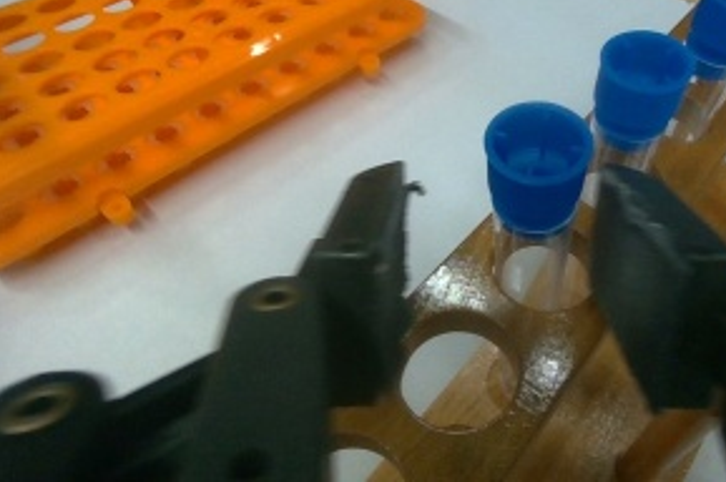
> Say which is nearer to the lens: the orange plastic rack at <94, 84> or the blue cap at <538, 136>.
the blue cap
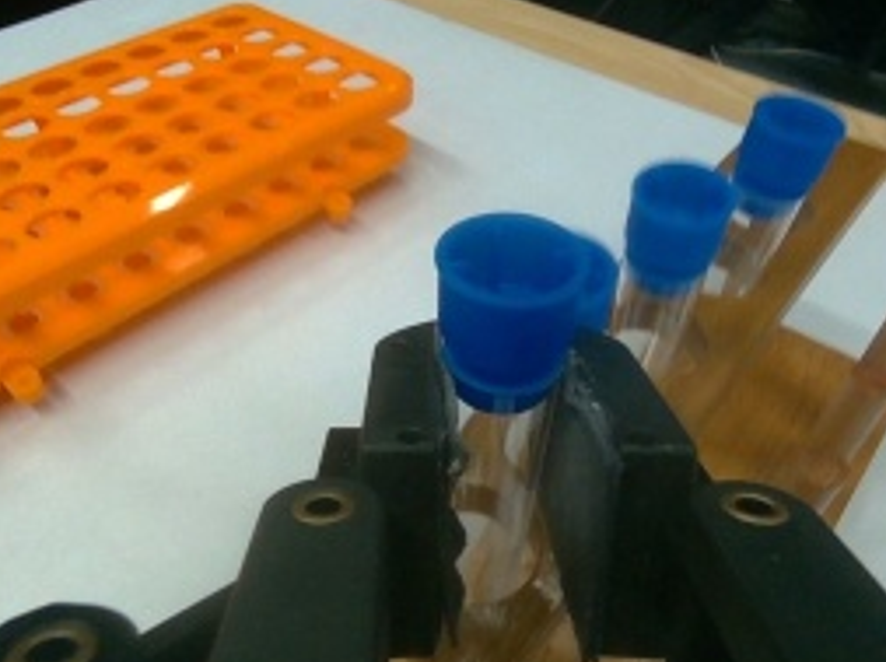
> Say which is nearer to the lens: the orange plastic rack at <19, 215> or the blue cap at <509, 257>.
the blue cap
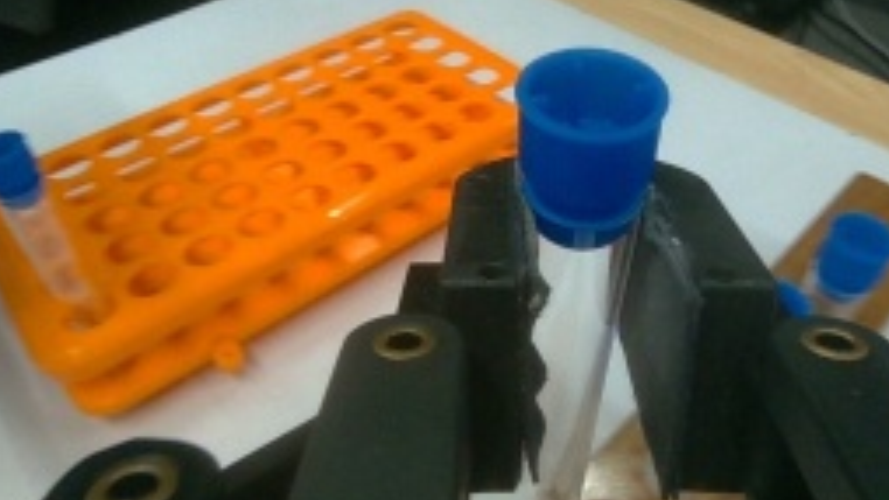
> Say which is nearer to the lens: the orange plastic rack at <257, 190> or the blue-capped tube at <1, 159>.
the blue-capped tube
